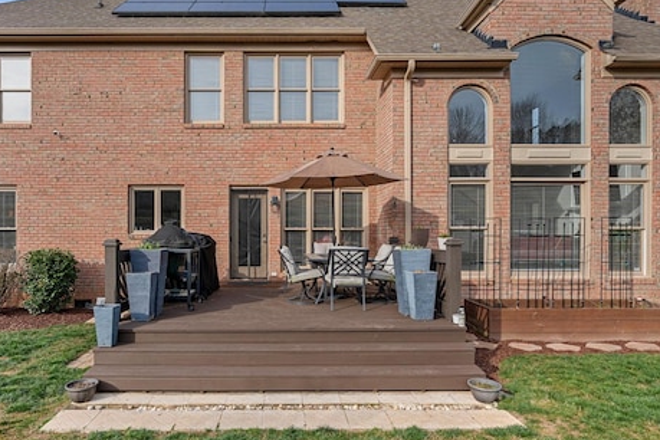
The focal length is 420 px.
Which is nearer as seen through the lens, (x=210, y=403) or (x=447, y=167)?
(x=210, y=403)

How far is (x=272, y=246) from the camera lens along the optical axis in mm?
9781

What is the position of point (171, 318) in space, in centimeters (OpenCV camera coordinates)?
(-229, 142, 589)

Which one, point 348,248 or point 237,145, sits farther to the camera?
point 237,145

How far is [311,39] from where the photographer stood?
386 inches

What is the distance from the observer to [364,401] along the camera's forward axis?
4.79 meters

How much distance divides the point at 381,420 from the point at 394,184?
5.43 metres

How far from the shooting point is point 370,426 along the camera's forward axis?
4.17 metres

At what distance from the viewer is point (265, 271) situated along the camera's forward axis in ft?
32.1

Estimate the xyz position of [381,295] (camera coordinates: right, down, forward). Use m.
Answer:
(0.91, 1.38, 7.83)

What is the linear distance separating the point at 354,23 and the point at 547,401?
8655 mm

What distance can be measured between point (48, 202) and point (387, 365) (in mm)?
8423

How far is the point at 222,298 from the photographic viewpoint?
24.9 feet

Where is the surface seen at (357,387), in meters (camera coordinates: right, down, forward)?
(0.31, 2.00, 5.06)

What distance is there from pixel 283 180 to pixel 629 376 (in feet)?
18.0

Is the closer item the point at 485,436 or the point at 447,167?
the point at 485,436

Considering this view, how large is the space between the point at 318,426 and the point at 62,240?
799cm

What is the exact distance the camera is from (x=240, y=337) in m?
5.38

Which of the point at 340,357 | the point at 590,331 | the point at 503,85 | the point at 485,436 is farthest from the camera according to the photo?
the point at 503,85

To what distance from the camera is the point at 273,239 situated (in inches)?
385

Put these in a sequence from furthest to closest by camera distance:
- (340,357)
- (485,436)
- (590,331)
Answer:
(590,331) > (340,357) > (485,436)

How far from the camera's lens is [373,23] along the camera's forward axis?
10216 mm

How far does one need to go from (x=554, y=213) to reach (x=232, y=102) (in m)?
7.34
